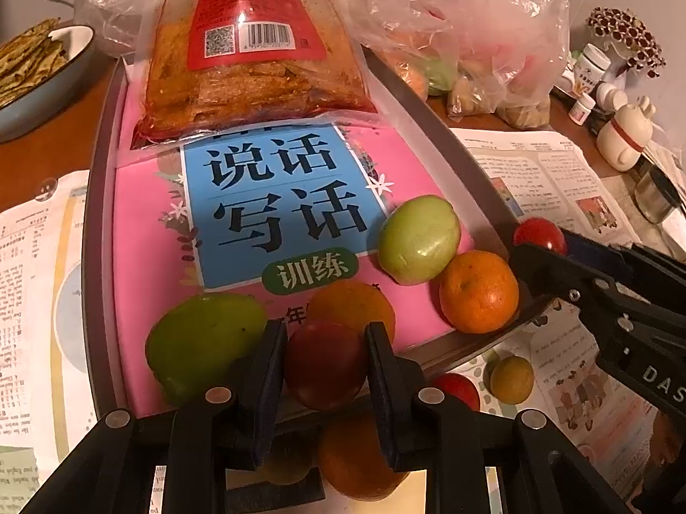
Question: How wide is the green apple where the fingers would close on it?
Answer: 4.8 cm

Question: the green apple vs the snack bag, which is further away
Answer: The snack bag

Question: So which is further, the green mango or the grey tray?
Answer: The grey tray

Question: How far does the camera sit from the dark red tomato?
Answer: 10.1 cm

